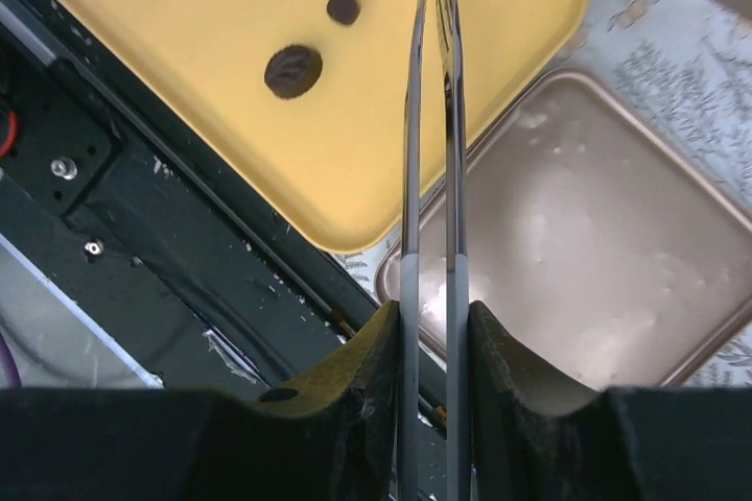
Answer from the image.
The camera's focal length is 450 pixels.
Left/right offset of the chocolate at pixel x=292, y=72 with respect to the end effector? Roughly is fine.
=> Around 0.08 m left.
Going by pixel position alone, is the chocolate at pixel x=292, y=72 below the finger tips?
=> No.
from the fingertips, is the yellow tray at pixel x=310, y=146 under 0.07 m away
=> no
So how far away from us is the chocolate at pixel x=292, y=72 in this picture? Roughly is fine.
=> Roughly 0.26 m from the viewpoint.
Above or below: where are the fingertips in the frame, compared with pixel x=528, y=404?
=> The fingertips appear above pixel x=528, y=404 in the frame.
